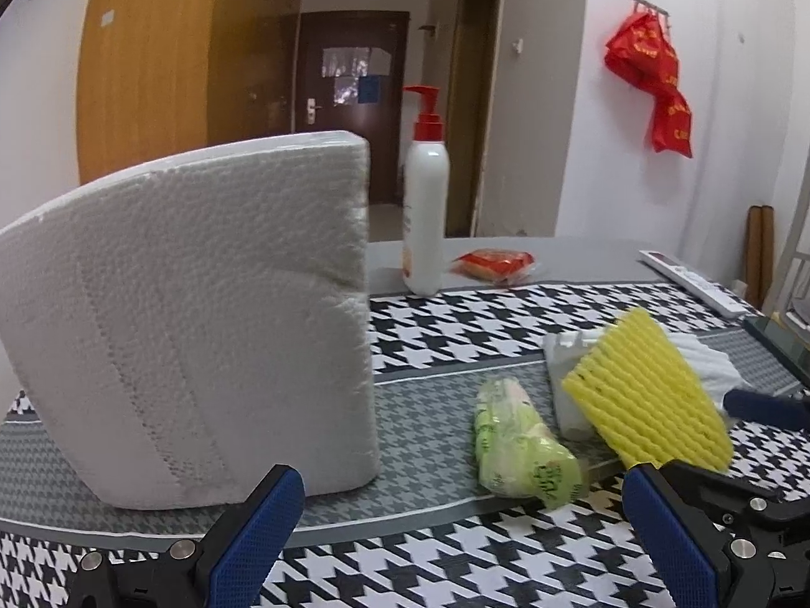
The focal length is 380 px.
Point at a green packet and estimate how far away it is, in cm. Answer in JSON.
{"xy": [520, 459], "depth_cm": 16.5}
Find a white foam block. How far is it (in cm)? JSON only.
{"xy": [180, 310], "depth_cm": 10.2}
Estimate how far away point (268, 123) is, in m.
1.853
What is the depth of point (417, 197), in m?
0.313
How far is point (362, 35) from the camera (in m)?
2.538
